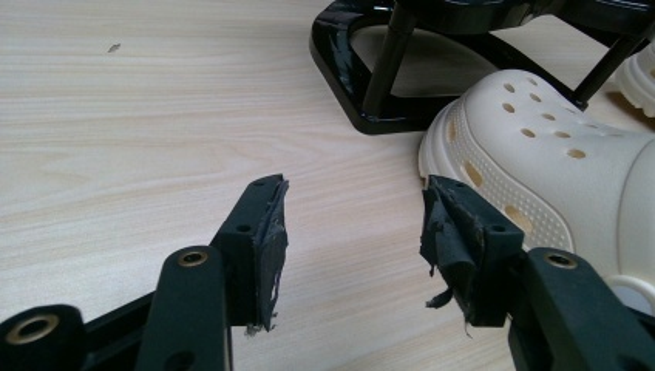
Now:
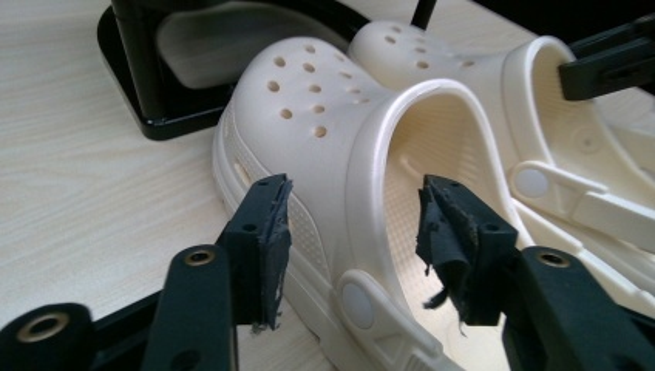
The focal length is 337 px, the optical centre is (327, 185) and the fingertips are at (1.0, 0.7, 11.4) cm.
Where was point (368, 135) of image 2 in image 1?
[650, 163]
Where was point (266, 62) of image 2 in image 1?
[496, 86]
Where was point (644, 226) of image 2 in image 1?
out of view
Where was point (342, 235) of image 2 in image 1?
[607, 244]
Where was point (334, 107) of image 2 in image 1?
[579, 135]
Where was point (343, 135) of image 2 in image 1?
[612, 160]
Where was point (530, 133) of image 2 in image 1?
out of view
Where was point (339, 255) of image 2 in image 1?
[598, 261]
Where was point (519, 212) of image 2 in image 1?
out of view
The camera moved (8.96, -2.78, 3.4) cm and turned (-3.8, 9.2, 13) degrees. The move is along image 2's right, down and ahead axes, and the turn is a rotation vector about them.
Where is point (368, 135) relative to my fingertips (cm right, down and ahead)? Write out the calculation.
Match in image 1: (650, 163)
Lens distortion: small
Without the rotation = (650, 163) rotated by (3.8, -9.2, -13) degrees = (549, 86)
Disparity in x = 549 - 368 = 181 px
Pixels from centre = 549 - 327 = 222 px
Depth = (focal length · move right - pixels from centre · move ahead) / disparity = (337 · 8.96 - 222 · 3.4) / 181 = (3019.52 - 754.8) / 181 = 2264.72 / 181 = 12.5 cm
Right of the camera = (x - centre x) · depth / focal length = (368 - 327) · 12.5 / 337 = 1.5 cm
Down from the camera = (y - centre y) · depth / focal length = (135 - 185) · 12.5 / 337 = -1.9 cm
Offset = (right, down, depth) - fingertips = (1.5, -1.9, 12.5) - (1.0, 0.7, 11.4) = (0.5, -2.6, 1.1) cm
Between the fingers? no
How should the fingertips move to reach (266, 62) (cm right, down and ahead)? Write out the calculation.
Match in image 1: (496, 86)
Lens distortion: small
Without the rotation = (496, 86) rotated by (3.8, -9.2, -13) degrees = (409, 39)
Disparity in x = 409 - 266 = 143 px
Pixels from centre = 409 - 327 = 82 px
Depth = (focal length · move right - pixels from centre · move ahead) / disparity = (337 · 8.96 - 82 · 3.4) / 143 = (3019.52 - 278.8) / 143 = 2740.72 / 143 = 19.2 cm
Right of the camera = (x - centre x) · depth / focal length = (266 - 327) · 19.2 / 337 = -3.5 cm
Down from the camera = (y - centre y) · depth / focal length = (62 - 185) · 19.2 / 337 = -7.0 cm
Offset = (right, down, depth) - fingertips = (-3.5, -7.0, 19.2) - (1.0, 0.7, 11.4) = (-4.5, -7.7, 7.8) cm
Between the fingers? no
